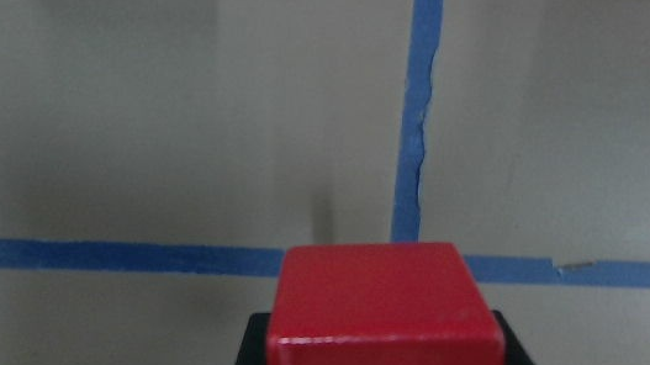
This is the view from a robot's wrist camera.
> left/right + up/down from the tool axis to the red block
Say it as you would aloud.
right: zero centimetres; up: two centimetres
> Say the depth of the red block. Say it as you would aloud.
twelve centimetres
